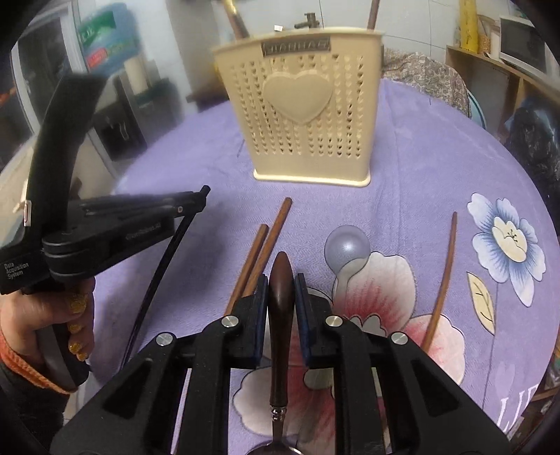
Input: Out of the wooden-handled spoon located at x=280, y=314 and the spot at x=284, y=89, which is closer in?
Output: wooden-handled spoon located at x=280, y=314
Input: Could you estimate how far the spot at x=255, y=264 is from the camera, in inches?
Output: 6.9
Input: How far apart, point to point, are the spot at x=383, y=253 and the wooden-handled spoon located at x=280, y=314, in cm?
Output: 10.3
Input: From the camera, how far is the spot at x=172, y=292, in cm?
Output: 16.8
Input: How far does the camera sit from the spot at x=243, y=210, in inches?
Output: 8.6
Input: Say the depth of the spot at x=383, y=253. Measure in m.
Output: 0.161
